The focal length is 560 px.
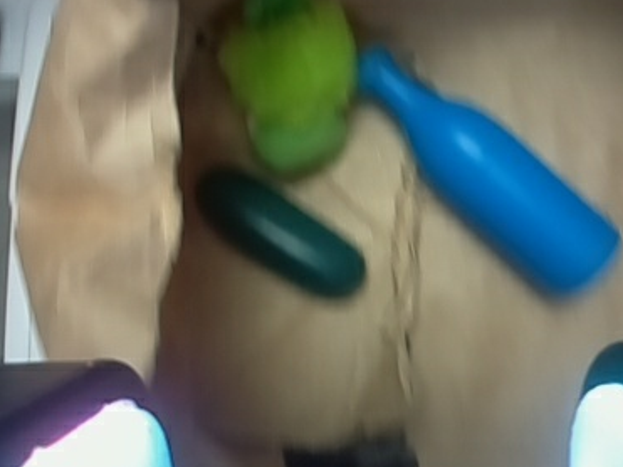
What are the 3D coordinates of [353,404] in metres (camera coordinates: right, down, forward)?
(0.016, 0.064, 0.211)

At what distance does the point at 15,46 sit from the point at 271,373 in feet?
0.658

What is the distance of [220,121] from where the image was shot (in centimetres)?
22.7

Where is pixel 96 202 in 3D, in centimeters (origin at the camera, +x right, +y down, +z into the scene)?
(-5.0, -0.7, 13.1)

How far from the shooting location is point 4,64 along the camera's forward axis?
0.269 m

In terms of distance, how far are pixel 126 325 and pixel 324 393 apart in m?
0.117

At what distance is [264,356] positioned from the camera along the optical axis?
21.9 centimetres

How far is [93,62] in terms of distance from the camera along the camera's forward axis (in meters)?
0.117

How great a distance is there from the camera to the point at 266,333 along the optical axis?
0.719 feet

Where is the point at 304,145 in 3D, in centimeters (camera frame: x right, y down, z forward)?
(-0.3, -3.1, 19.7)

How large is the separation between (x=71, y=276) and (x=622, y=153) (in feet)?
0.635

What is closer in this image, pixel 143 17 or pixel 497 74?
pixel 143 17

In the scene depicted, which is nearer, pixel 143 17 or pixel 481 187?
pixel 143 17

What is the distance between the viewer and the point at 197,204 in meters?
0.217

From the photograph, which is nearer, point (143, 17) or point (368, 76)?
point (143, 17)

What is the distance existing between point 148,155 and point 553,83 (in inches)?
6.29

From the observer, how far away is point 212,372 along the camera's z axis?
0.729 ft

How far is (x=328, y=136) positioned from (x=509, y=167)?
65 mm

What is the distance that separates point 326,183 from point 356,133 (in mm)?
23

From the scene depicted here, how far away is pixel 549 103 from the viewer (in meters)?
0.208

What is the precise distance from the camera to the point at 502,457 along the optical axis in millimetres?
205
